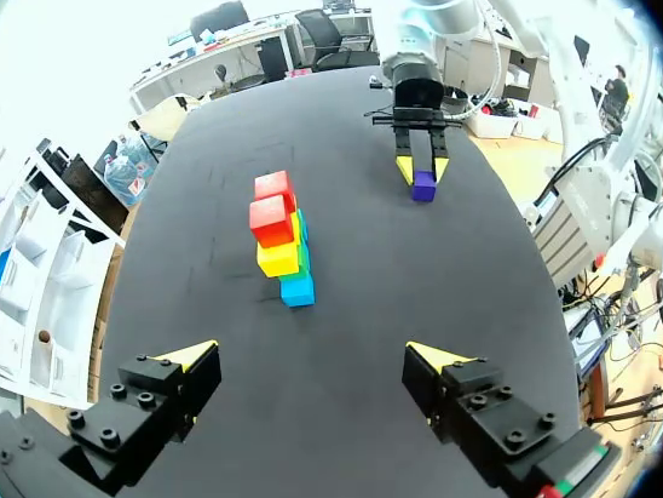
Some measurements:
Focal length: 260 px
If the red cube near (270,225) were exchanged with the purple cube near (424,187), would the red cube near (270,225) have to travel leftward in the camera's view?

no

Under the rule 'ignore the red cube near (270,225) unless it is the farther of it and the purple cube near (424,187) from the lens', is the red cube near (270,225) ignored?

yes

With only the camera's flash as light, would the purple cube near (424,187) receive less flash light than the red cube near (270,225)?

yes

If the red cube near (270,225) is tapped gently on its left side as the camera sees it, so it shifts a bit, are the purple cube near (424,187) and the red cube near (270,225) further apart or closer together afterwards?

closer together

